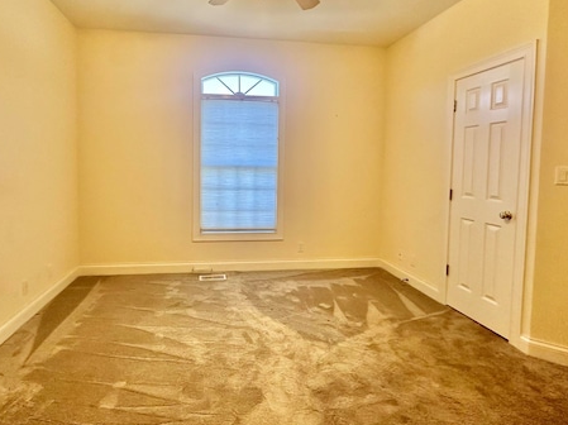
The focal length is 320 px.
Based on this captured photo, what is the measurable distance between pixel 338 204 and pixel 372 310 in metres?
1.42

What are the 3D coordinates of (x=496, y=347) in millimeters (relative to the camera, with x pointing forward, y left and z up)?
(2567, -1477, -926)

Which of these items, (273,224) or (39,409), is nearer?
(39,409)

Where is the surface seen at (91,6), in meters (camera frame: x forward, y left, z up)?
(2.57, 1.80, 1.92)

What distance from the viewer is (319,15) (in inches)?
116

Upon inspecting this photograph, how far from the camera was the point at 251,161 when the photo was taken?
374 centimetres

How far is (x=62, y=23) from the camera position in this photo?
2.69 metres

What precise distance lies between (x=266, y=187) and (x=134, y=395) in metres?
2.52

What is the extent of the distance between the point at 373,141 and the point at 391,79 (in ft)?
2.51

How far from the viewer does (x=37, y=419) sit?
1536 millimetres

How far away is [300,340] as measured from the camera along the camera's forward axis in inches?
96.8

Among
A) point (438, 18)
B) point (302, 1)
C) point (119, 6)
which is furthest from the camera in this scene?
point (438, 18)

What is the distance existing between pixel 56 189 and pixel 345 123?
3269 mm

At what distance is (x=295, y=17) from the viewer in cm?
295

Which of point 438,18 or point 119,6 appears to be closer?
point 119,6

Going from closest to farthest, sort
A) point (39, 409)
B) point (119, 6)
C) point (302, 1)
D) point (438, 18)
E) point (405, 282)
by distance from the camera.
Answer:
point (39, 409) < point (302, 1) < point (119, 6) < point (438, 18) < point (405, 282)

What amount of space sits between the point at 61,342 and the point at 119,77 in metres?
2.63

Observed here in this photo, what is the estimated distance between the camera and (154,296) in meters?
3.00

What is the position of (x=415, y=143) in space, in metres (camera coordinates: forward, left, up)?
(3.54, -1.39, 0.77)

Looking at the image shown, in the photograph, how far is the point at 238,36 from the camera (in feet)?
11.1

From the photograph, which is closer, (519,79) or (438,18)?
(519,79)

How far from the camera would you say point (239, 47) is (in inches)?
136

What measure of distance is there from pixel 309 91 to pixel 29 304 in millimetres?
3504
